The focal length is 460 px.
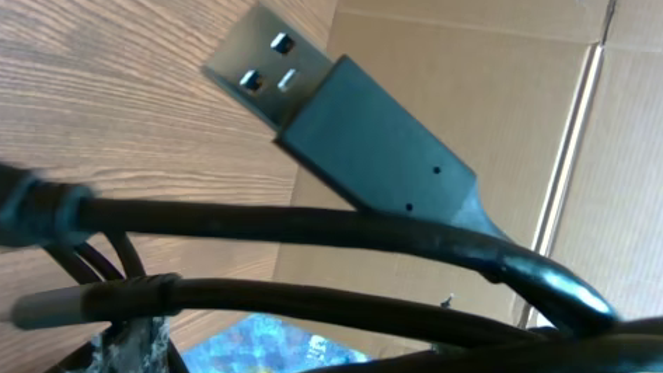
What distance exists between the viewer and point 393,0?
811mm

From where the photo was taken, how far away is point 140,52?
42.6cm

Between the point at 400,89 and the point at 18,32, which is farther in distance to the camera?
the point at 400,89

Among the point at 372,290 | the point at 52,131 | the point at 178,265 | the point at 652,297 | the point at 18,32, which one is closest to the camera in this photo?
the point at 18,32

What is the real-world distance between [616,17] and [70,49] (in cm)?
74.6

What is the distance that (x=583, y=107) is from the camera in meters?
0.716

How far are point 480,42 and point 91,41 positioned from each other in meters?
0.610

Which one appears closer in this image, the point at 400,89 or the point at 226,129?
the point at 226,129

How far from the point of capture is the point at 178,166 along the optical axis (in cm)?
52.7

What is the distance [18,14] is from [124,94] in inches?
4.74

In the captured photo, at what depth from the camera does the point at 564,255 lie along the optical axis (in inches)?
28.69

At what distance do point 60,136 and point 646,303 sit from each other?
31.21 inches

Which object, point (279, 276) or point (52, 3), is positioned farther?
point (279, 276)

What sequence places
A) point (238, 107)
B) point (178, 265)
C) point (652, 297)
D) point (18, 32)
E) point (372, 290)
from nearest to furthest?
point (18, 32) < point (178, 265) < point (238, 107) < point (652, 297) < point (372, 290)

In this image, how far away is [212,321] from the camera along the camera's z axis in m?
0.701

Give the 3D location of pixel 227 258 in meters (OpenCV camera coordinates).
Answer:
(-0.160, 0.111, 0.697)

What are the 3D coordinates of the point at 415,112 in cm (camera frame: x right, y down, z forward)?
(14.5, -12.8, 79.8)

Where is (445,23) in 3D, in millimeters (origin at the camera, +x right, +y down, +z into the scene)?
(194, -281, 783)

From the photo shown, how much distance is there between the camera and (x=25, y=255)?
366mm

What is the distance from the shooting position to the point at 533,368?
0.244 ft

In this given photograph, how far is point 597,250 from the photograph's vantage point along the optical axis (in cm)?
71.4

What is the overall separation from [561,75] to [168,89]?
0.594 meters

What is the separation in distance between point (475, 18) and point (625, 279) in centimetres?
46.7
